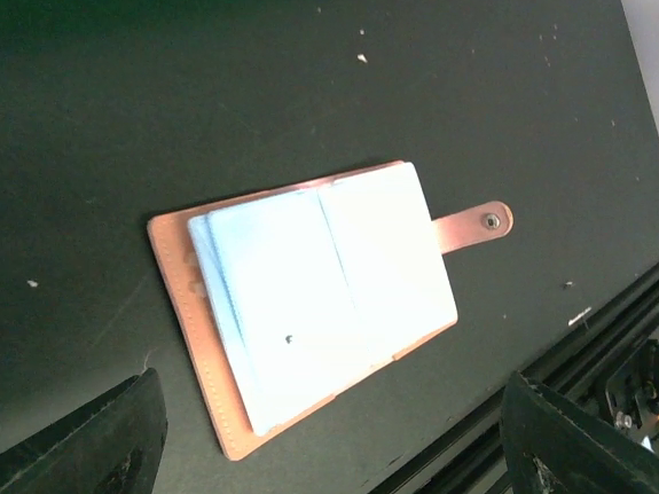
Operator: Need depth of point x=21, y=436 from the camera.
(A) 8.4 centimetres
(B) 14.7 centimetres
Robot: B
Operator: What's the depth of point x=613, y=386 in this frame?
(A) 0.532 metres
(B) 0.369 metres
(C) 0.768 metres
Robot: B
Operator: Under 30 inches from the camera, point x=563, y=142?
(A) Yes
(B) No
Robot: A
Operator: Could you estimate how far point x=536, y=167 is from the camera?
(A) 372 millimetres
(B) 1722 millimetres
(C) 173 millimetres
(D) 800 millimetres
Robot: A
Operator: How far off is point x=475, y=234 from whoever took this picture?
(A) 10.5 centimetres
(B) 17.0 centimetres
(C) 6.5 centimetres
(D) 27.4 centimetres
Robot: D
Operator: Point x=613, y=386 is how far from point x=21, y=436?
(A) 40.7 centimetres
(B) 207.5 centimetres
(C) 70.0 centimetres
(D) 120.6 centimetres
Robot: A
